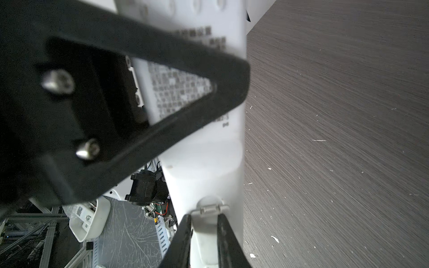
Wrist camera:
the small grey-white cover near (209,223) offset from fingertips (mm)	right 4 / down 1 / back 1
